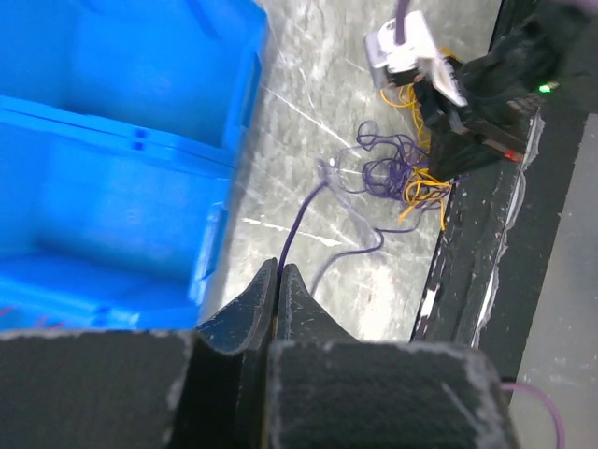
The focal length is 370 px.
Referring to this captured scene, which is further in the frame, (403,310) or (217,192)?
(403,310)

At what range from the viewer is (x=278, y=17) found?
40.2cm

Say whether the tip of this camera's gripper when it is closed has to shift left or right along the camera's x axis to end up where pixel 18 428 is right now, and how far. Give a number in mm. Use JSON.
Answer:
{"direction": "left", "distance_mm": 17}

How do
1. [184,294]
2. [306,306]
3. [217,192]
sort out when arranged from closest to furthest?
[306,306] < [217,192] < [184,294]

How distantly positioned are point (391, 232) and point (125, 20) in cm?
37.9

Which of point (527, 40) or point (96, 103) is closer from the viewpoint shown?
point (527, 40)

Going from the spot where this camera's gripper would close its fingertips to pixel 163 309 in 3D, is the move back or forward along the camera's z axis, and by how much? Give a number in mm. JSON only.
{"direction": "forward", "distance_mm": 177}

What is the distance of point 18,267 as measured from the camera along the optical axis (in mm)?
348

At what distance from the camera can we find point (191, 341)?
36 millimetres

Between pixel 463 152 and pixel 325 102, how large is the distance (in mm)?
155

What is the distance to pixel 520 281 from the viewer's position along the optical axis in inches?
15.40

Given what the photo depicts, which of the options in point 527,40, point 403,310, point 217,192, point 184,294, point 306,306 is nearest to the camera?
point 306,306

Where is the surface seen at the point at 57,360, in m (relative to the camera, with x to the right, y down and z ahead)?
(-0.022, 0.012, 0.033)

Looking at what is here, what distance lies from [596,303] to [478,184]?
179 mm

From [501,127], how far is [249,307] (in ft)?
0.885

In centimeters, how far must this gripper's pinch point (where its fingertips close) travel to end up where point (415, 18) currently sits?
21.5

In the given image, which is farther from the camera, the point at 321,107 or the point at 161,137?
the point at 321,107

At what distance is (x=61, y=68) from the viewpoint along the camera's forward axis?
40.0 centimetres

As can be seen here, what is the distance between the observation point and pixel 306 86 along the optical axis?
403 millimetres

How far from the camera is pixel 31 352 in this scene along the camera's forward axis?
3.3 centimetres

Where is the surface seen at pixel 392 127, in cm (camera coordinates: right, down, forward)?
(10.4, -10.8, 39.9)

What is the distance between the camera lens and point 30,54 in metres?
0.360

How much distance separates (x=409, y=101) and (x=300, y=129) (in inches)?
4.83

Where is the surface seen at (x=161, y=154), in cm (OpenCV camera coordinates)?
(-11.3, -5.9, 30.1)

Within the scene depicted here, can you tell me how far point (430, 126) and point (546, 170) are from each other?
187mm

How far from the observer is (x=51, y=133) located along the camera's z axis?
30.6cm

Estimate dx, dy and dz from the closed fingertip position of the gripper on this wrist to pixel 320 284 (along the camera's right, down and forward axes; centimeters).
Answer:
(3.2, 4.7, 25.8)
